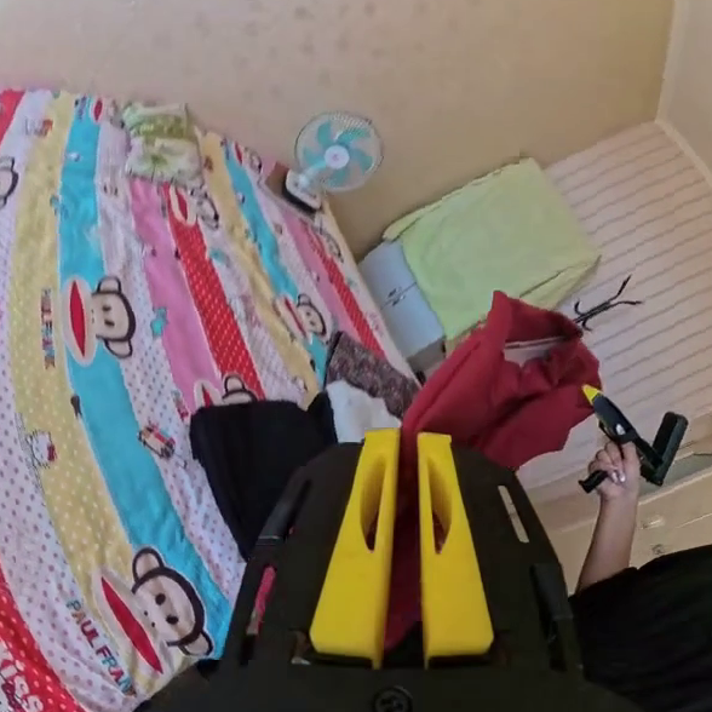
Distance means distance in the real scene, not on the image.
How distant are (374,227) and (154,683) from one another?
2.60m

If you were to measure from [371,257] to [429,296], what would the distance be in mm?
558

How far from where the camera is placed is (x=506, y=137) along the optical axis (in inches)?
75.96

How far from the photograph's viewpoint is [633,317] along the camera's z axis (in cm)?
192.5

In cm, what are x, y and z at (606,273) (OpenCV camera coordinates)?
(174.0, -69.9, 204.0)

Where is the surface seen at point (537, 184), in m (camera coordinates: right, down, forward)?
(1.184, -1.264, 2.066)

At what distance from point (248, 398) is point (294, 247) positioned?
2.412ft

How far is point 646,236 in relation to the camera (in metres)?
1.90

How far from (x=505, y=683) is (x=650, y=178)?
323.9 centimetres

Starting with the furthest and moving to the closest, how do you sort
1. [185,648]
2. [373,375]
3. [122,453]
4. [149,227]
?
[373,375] → [149,227] → [122,453] → [185,648]

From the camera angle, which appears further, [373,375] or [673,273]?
[673,273]

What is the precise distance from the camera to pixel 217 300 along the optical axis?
0.89 m

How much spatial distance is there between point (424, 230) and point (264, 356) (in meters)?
1.81

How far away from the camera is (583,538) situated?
138.1cm

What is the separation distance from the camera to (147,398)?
2.032ft

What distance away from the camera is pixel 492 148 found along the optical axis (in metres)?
2.00

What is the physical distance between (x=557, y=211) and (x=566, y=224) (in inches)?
4.45

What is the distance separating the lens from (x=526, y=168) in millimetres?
2104

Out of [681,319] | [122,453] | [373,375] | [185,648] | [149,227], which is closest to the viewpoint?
[185,648]

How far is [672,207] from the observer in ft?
5.89

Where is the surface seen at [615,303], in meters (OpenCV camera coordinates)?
(1.796, -0.477, 1.994)

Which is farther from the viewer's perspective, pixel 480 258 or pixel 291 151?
pixel 480 258

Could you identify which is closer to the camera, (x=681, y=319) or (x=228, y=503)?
(x=228, y=503)
